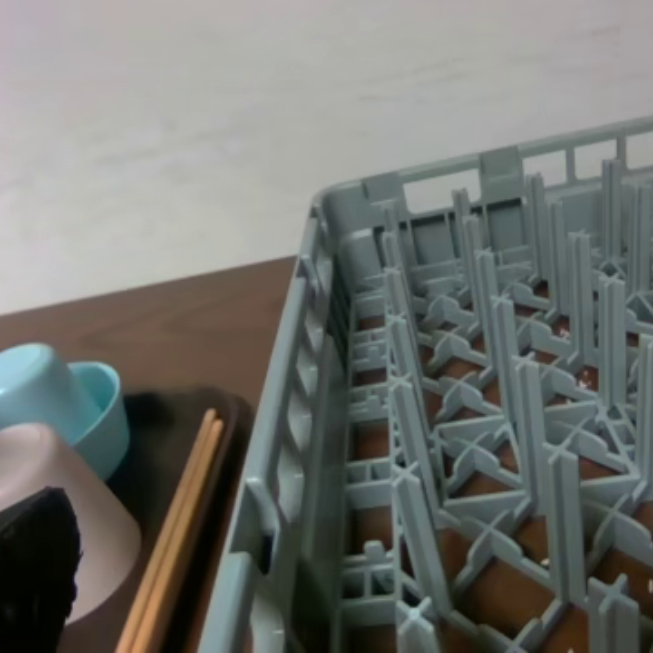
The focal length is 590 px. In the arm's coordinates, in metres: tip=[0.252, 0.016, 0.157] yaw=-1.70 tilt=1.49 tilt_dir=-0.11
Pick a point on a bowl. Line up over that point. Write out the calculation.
Bowl: pixel (102, 443)
Spot straight below the gripper: below the picture
Error right in the picture ≈ -0.187 m
Error up in the picture ≈ 0.208 m
Picture right, in the arm's axes = (cos(yaw), sin(yaw)) = (cos(-1.70), sin(-1.70)) = (-0.129, -0.992)
Picture up, in the arm's axes = (-sin(yaw), cos(yaw)) = (0.992, -0.129)
Move = error right × picture right + error up × picture up = -0.187 × (-0.129, -0.992) + 0.208 × (0.992, -0.129) = (0.230, 0.159) m
New position = tip + move = (0.252, 0.016) + (0.230, 0.159) = (0.482, 0.175) m
Length of the move = √(0.230² + 0.159²) = 0.280 m
Lined up to begin with (within 0.02 m)? 0.280 ≥ 0.02, so no
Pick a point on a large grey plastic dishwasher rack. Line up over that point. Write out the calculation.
Large grey plastic dishwasher rack: pixel (570, 338)
Spot straight below the gripper: below the picture
Error right in the picture ≈ 0.104 m
Error up in the picture ≈ 0.261 m
Picture right, in the arm's axes = (cos(yaw), sin(yaw)) = (cos(-1.70), sin(-1.70)) = (-0.129, -0.992)
Picture up, in the arm's axes = (-sin(yaw), cos(yaw)) = (0.992, -0.129)
Move = error right × picture right + error up × picture up = 0.104 × (-0.129, -0.992) + 0.261 × (0.992, -0.129) = (0.245, -0.137) m
New position = tip + move = (0.252, 0.016) + (0.245, -0.137) = (0.497, -0.121) m
Length of the move = √(0.245² + (-0.137)²) = 0.281 m
Lined up to begin with (within 0.02 m)? 0.281 ≥ 0.02, so no
